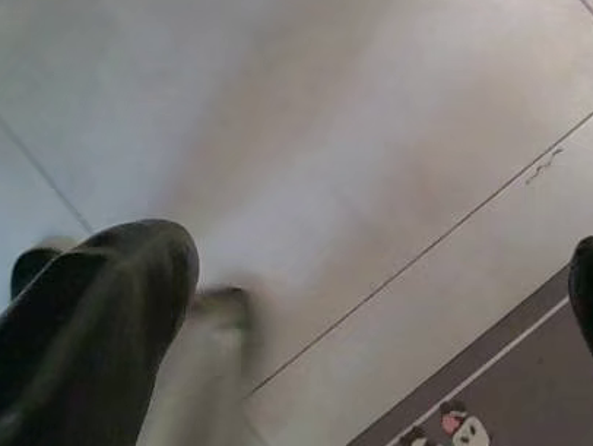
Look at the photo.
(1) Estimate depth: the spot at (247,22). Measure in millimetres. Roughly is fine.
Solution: 611 millimetres
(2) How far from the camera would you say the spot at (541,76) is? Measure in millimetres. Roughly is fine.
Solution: 605 millimetres
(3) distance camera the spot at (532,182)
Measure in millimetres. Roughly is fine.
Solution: 610 millimetres
